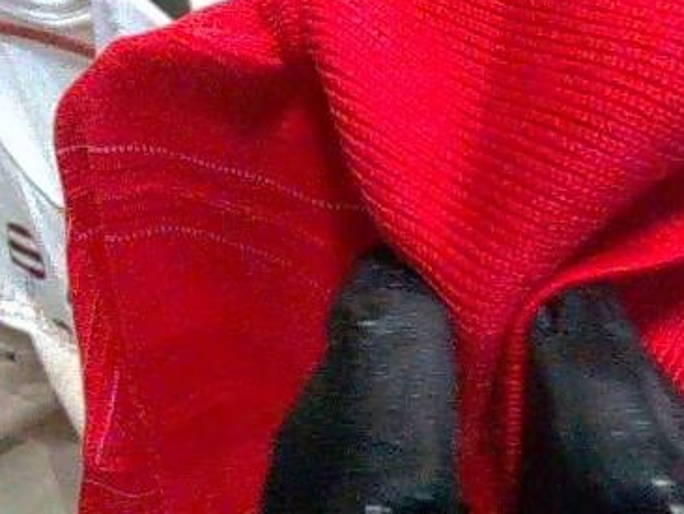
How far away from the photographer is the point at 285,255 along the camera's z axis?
10.5cm

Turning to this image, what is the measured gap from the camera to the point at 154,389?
0.123m

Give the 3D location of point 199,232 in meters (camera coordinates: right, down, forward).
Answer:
(-0.020, -0.004, 0.111)

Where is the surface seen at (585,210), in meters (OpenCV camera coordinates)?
(0.024, -0.005, 0.073)

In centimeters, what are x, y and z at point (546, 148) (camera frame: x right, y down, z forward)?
(2.0, -1.1, 7.4)

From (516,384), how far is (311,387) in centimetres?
2.0

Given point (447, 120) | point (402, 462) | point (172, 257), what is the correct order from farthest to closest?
point (172, 257), point (447, 120), point (402, 462)

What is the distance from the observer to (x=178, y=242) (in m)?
0.112

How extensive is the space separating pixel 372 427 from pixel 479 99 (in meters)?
0.038

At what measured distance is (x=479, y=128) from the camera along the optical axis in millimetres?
79

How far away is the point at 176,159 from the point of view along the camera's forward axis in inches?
4.09

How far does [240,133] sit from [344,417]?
0.159 feet

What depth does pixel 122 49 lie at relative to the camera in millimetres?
99

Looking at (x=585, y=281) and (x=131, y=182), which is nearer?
(x=585, y=281)

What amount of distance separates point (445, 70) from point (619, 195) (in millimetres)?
24

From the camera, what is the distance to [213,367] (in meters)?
0.122

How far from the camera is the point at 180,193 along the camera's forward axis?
0.356 feet

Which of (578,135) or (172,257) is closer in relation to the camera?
(578,135)

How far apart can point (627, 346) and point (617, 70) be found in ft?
0.087

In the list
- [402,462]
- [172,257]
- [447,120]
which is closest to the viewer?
[402,462]

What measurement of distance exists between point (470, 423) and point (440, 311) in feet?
0.037

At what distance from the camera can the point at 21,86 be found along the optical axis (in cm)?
45.0

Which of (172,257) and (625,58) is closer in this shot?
(625,58)
